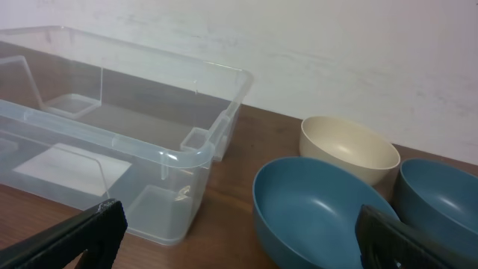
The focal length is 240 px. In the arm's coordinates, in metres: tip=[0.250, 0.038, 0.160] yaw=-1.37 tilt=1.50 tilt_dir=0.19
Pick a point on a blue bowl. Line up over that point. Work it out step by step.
Blue bowl: at (311, 196)
Where the gripper would land: below the picture
Error right in the picture ≈ 0.126 m
Error up in the picture ≈ 0.197 m
Picture right, in the arm's axes = (cos(yaw), sin(yaw)) = (cos(-1.37), sin(-1.37)) = (0.199, -0.980)
Picture up, in the arm's axes = (-sin(yaw), cos(yaw)) = (0.980, 0.199)
Move = error right · picture right + error up · picture up = 0.126 · (0.199, -0.980) + 0.197 · (0.980, 0.199) = (0.218, -0.084) m
New position = tip + move = (0.250, 0.038) + (0.218, -0.084) = (0.468, -0.046) m
Length of the move = √(0.218² + (-0.084)²) = 0.234 m
Lined up before moving (within 0.02 m)? 0.234 ≥ 0.02, so no
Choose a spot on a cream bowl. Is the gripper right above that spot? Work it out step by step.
Cream bowl: at (337, 142)
Where the gripper would land: below the picture
Error right in the picture ≈ 0.223 m
Error up in the picture ≈ 0.359 m
Picture right, in the arm's axes = (cos(yaw), sin(yaw)) = (cos(-1.37), sin(-1.37)) = (0.199, -0.980)
Picture up, in the arm's axes = (-sin(yaw), cos(yaw)) = (0.980, 0.199)
Move = error right · picture right + error up · picture up = 0.223 · (0.199, -0.980) + 0.359 · (0.980, 0.199) = (0.396, -0.147) m
New position = tip + move = (0.250, 0.038) + (0.396, -0.147) = (0.646, -0.109) m
Length of the move = √(0.396² + (-0.147)²) = 0.422 m
Lined up (within 0.02 m)? 0.422 ≥ 0.02, so no
